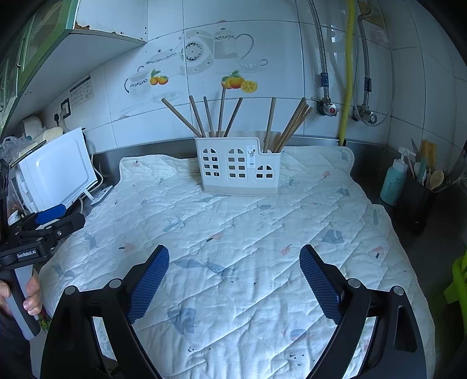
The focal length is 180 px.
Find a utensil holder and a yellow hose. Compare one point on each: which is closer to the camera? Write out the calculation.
Utensil holder: at (234, 166), depth ≈ 40.1 cm
Yellow hose: at (347, 91), depth ≈ 35.9 cm
Comparison: 35.9 < 40.1
Closer to the camera: yellow hose
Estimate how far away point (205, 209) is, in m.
0.397
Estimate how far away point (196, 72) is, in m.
0.416
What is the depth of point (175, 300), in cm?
21.7
